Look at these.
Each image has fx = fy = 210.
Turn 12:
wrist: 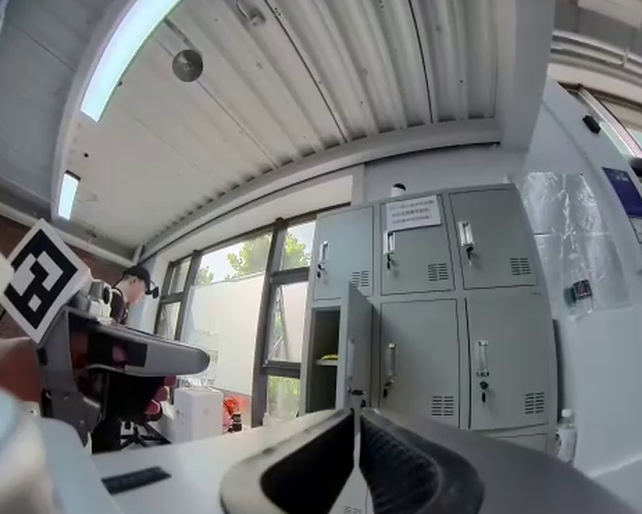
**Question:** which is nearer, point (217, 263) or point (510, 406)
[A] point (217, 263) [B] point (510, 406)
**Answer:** B

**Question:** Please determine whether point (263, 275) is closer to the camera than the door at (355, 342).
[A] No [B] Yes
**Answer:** A

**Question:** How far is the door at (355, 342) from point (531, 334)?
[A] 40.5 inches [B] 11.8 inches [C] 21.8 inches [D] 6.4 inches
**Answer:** C

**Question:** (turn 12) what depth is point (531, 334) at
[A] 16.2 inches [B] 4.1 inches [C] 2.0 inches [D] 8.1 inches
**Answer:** A

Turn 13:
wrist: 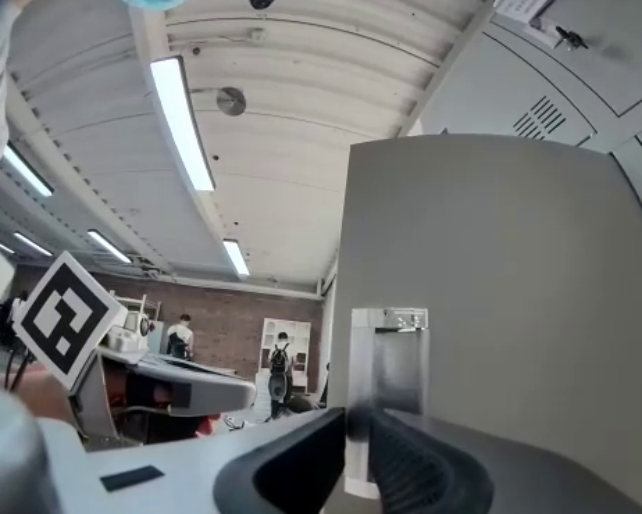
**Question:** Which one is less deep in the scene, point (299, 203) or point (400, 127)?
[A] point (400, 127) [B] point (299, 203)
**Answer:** A

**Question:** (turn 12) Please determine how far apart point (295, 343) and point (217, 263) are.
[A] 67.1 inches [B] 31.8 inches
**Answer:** A

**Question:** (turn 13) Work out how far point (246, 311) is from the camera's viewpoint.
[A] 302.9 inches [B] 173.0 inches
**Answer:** B

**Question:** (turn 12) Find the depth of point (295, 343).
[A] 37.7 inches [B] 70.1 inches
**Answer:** B

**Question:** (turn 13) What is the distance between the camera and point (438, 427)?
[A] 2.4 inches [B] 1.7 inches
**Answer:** A

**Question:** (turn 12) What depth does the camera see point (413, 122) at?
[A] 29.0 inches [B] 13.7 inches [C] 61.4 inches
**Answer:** C

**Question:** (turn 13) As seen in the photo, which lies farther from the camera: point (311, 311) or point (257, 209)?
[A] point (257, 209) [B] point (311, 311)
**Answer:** B

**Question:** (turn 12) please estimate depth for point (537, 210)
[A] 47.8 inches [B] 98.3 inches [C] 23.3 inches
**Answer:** C

